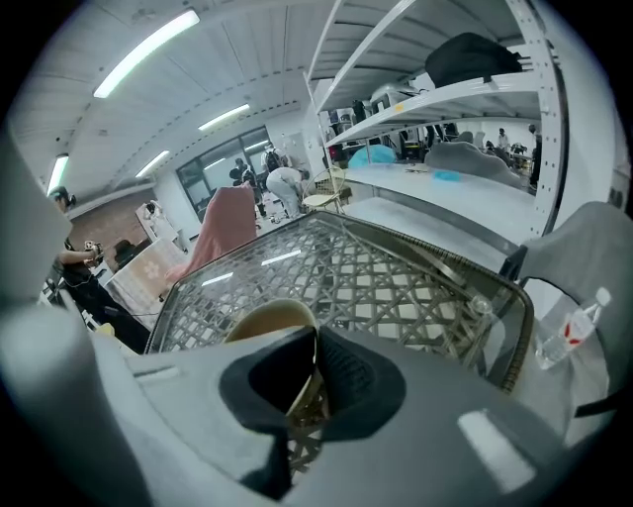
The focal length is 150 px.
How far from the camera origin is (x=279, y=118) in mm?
3466

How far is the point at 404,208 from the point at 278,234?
156.2 centimetres

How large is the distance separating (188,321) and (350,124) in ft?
6.223

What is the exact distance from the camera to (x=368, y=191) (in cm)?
226.5

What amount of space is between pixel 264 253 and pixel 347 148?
190.42 inches

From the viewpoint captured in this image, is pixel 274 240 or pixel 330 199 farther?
pixel 330 199

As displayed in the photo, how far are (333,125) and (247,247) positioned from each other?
531.6cm

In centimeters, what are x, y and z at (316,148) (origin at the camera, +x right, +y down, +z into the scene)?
(-7.2, -326.1, 407.1)

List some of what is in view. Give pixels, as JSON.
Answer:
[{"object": "tan bowl", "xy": [266, 320]}]

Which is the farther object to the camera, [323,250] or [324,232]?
[324,232]

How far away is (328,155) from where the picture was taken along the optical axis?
1.712m

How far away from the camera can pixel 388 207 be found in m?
1.657

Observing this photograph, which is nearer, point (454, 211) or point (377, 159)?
point (454, 211)

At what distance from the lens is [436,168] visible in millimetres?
874

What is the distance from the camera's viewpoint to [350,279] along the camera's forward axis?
255 millimetres

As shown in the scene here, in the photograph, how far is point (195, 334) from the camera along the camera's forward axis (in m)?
0.224

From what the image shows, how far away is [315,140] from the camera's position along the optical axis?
156.16 inches

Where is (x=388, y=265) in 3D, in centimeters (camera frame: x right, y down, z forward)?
(12.7, 2.4, 25.4)
